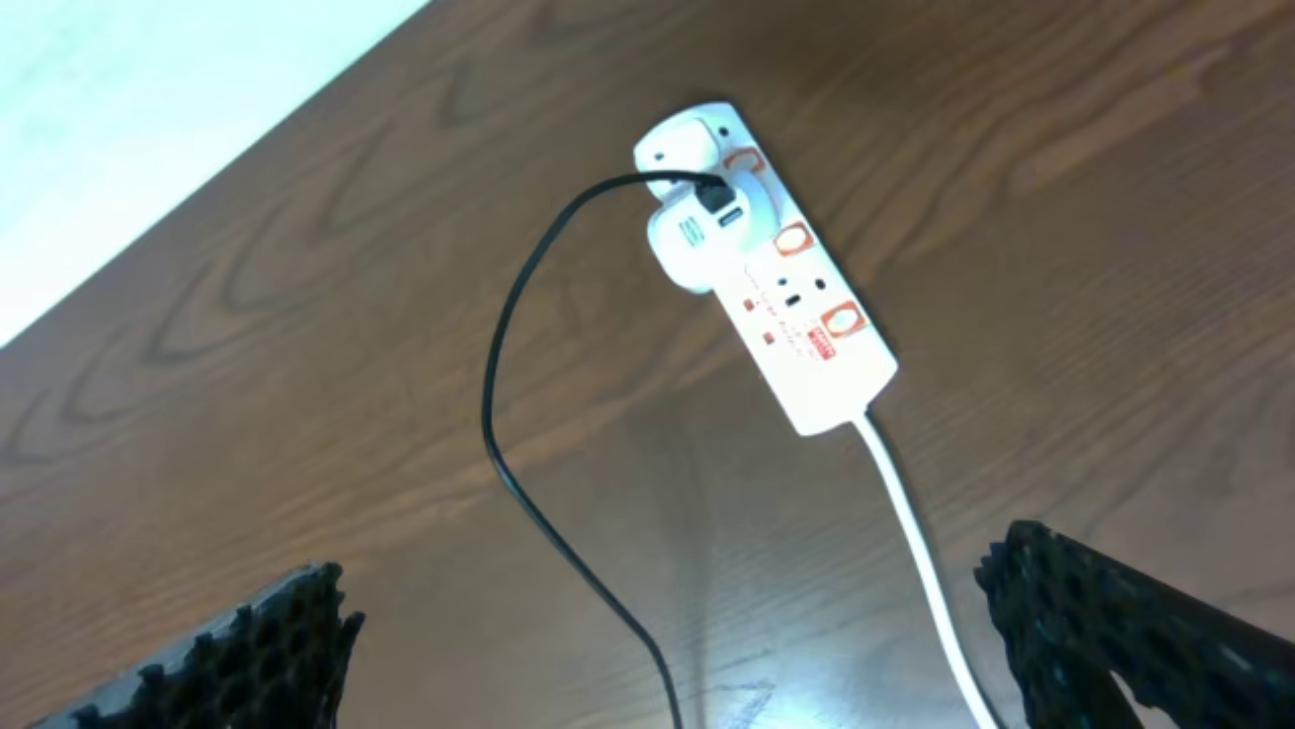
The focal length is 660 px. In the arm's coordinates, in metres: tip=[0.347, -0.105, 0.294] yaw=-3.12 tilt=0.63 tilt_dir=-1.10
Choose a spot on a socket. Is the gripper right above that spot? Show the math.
Socket: pixel (780, 274)
Where the gripper would land: (801, 488)
Error right in the picture: about -0.007 m
Error up in the picture: about 0.120 m
Picture right, in the arm's axes = (cos(yaw), sin(yaw)) = (cos(-3.12), sin(-3.12)) = (-1.000, -0.022)
Picture up, in the arm's axes = (-sin(yaw), cos(yaw)) = (0.022, -1.000)
Move = error right * picture right + error up * picture up = -0.007 * (-1.000, -0.022) + 0.120 * (0.022, -1.000) = (0.010, -0.120) m
Goal = tip + move = (0.347, -0.105) + (0.010, -0.120) = (0.357, -0.225) m
Length of the move = sqrt(0.010^2 + (-0.120)^2) = 0.120 m
Lined up (within 0.02 m)? 0.120 >= 0.02, so no
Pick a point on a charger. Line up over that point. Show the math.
Charger: pixel (747, 215)
Where the gripper would land: (801, 488)
Error right in the picture: about -0.020 m
Error up in the picture: about 0.144 m
Picture right, in the arm's axes = (cos(yaw), sin(yaw)) = (cos(-3.12), sin(-3.12)) = (-1.000, -0.022)
Picture up, in the arm's axes = (-sin(yaw), cos(yaw)) = (0.022, -1.000)
Move = error right * picture right + error up * picture up = -0.020 * (-1.000, -0.022) + 0.144 * (0.022, -1.000) = (0.023, -0.144) m
Goal = tip + move = (0.347, -0.105) + (0.023, -0.144) = (0.370, -0.249) m
Length of the move = sqrt(0.023^2 + (-0.144)^2) = 0.146 m
Lined up before moving (within 0.02 m)? 0.146 >= 0.02, so no
